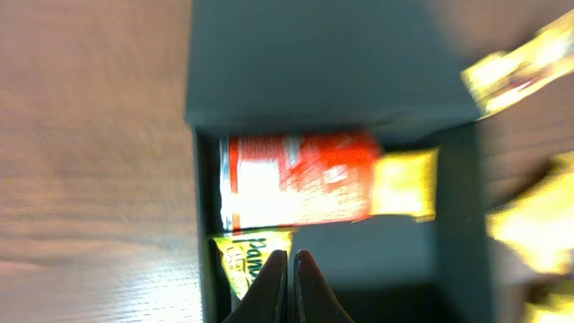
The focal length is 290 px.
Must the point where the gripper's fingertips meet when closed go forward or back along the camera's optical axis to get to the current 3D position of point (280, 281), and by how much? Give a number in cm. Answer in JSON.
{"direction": "back", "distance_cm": 2.4}

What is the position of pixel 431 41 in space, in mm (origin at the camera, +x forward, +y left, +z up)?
(222, -110, 92)

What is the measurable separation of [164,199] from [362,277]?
0.604ft

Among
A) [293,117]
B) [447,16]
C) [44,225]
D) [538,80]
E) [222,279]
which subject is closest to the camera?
[293,117]

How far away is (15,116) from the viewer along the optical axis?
0.746 ft

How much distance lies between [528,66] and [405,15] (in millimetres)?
136

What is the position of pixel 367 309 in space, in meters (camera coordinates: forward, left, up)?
(0.257, -0.069, -0.131)

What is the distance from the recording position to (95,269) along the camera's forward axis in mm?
230

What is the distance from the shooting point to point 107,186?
234 millimetres

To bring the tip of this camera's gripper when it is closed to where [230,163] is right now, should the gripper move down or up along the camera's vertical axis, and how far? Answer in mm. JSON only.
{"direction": "up", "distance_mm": 33}

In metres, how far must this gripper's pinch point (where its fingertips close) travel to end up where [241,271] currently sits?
0.115

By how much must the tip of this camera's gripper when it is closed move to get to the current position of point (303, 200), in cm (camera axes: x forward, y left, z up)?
(9.1, -1.0, 0.9)

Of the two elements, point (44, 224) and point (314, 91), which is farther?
point (44, 224)

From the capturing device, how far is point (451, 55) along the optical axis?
21.7 centimetres

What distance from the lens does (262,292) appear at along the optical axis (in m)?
0.065

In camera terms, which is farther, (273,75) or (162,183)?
(162,183)

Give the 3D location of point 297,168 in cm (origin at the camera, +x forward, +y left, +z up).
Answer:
(18.6, -0.5, -0.4)

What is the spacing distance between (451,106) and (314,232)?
145 mm

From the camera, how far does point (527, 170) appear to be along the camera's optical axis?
0.289 meters

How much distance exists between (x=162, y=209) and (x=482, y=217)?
0.795 ft

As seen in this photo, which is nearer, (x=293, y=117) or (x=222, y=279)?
(x=293, y=117)

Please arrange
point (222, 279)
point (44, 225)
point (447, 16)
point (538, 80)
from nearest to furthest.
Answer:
point (222, 279)
point (44, 225)
point (538, 80)
point (447, 16)

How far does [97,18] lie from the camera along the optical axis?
0.786 feet

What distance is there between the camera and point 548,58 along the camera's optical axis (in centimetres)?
26.7

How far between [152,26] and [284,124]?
159mm

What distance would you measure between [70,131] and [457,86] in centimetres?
29.7

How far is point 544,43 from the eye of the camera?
0.878 ft
